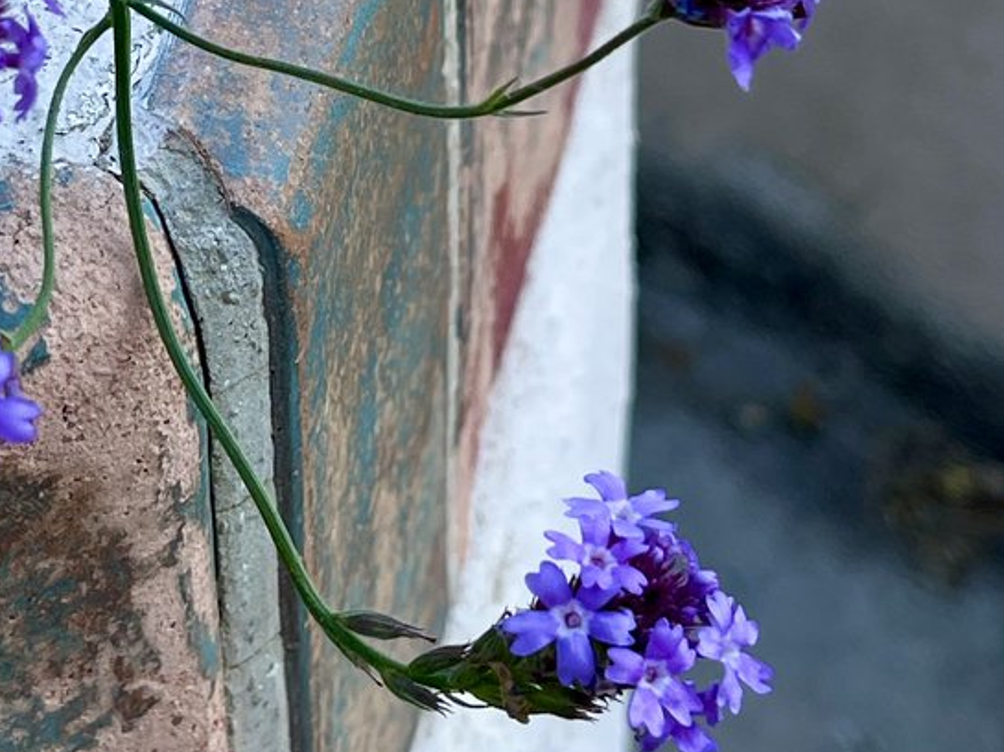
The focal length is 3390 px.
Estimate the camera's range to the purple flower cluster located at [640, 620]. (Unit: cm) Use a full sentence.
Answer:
The distance from the camera to the purple flower cluster located at [640, 620] is 34.3 centimeters.
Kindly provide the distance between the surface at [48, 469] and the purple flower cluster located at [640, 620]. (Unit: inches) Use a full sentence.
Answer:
The distance of the surface at [48, 469] from the purple flower cluster located at [640, 620] is about 2.5 inches.
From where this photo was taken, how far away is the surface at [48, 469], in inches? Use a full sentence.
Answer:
The surface at [48, 469] sits 14.0 inches from the camera.
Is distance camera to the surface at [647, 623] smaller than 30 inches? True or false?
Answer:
True
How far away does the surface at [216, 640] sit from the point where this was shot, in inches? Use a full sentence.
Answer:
The z-distance from the camera to the surface at [216, 640] is 15.1 inches.
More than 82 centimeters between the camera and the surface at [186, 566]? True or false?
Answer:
False
